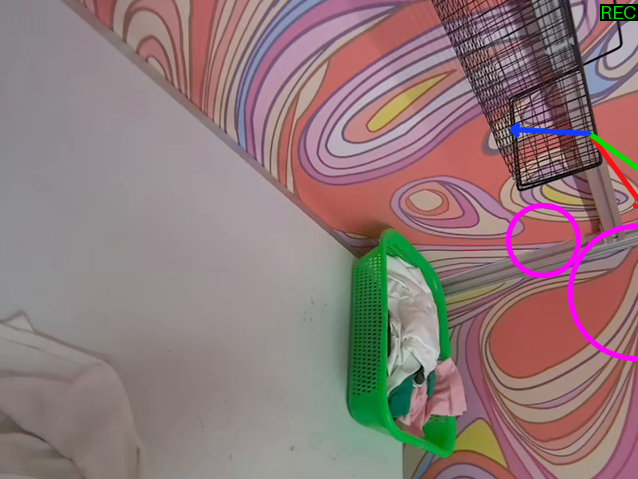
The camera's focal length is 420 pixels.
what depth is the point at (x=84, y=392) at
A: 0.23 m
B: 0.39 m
B: 0.39 m

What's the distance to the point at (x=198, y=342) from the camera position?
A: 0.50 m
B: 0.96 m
A: 0.50 m

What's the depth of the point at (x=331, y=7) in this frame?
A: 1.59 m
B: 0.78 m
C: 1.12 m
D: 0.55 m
D: 0.55 m

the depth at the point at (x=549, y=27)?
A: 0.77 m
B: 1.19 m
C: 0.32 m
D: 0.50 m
D: 0.50 m

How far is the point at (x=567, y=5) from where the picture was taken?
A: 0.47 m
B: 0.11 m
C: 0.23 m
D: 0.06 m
A: 0.47 m

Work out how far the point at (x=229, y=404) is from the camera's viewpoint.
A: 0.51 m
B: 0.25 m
A: 0.51 m

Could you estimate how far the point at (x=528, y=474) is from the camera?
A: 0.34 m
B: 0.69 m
B: 0.69 m

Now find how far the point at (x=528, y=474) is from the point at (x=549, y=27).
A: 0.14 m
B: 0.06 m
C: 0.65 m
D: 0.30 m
C: 0.65 m

